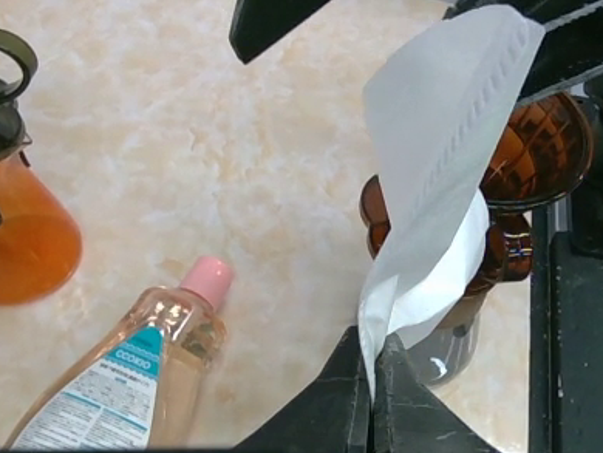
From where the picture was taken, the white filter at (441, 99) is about 11.5 cm away.
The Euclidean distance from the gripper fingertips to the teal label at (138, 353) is 25.5 cm.
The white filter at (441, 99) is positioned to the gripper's right.
